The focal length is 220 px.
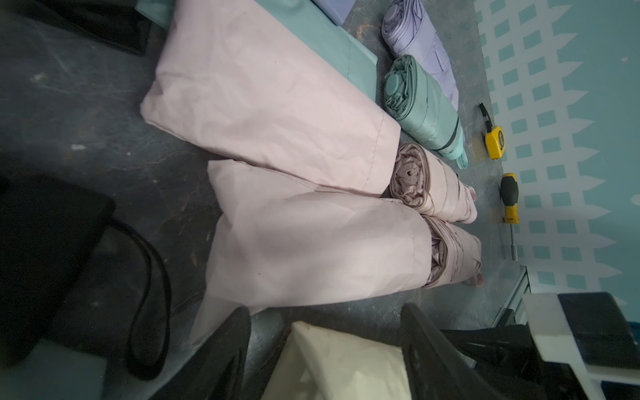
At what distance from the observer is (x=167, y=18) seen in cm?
11.7

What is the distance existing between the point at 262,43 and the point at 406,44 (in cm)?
18.6

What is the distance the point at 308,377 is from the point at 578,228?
0.701m

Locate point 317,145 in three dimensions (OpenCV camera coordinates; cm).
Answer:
(-0.4, -3.2, 15.7)

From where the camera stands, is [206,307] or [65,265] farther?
[206,307]

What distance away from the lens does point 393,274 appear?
152mm

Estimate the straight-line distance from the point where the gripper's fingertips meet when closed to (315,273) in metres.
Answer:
0.022

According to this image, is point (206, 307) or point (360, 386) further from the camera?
point (360, 386)

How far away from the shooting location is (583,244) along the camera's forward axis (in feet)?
1.639

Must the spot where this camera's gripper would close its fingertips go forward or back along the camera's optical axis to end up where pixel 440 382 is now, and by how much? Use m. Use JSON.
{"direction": "back", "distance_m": 0.031}

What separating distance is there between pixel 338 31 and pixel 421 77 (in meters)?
0.096

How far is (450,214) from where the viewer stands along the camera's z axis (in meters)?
0.239

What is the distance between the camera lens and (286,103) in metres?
0.142

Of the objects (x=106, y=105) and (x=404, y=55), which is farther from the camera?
(x=404, y=55)

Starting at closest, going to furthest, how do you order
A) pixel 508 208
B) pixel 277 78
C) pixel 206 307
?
1. pixel 206 307
2. pixel 277 78
3. pixel 508 208

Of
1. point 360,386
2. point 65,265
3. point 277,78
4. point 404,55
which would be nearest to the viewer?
point 65,265

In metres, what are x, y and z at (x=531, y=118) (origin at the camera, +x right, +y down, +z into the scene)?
(0.509, -0.175, 0.547)

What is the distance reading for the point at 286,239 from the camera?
0.107 m

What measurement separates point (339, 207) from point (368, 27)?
0.212 metres

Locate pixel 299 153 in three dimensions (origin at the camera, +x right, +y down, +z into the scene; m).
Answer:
(-0.016, -0.026, 0.149)

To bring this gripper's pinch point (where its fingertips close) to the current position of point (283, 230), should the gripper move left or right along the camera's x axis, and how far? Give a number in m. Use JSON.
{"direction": "left", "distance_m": 0.019}

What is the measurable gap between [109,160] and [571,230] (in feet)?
2.580

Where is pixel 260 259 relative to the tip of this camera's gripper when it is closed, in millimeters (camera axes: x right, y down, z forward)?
(-27, -24, 0)

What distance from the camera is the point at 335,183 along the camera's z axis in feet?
0.557

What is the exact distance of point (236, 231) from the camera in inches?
3.64

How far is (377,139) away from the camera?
0.625 feet

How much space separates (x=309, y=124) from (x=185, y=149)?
0.076m
